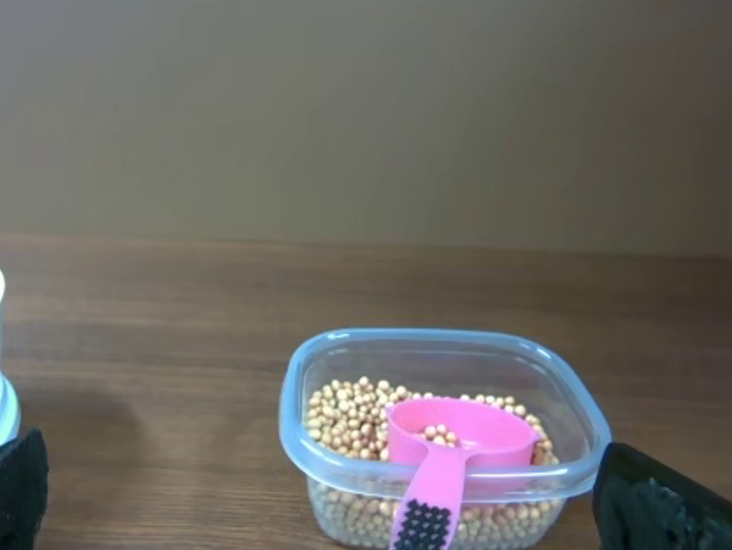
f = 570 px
Input: between the spot at pixel column 113, row 174 and the tub at column 301, row 412 which is further from camera
Use a full sentence.
Output: Of the spot at pixel column 113, row 174 and the tub at column 301, row 412, the camera is farther from the spot at pixel column 113, row 174.
Input: How far back from the lens is the spot at pixel column 200, row 60? Use a full sentence.
Output: The depth of the spot at pixel column 200, row 60 is 53.9 cm.
Input: How far off is the spot at pixel column 146, row 508 from whoever took this picture? Use a full sentence.
Output: Looking through the camera, the spot at pixel column 146, row 508 is about 30.3 cm away.
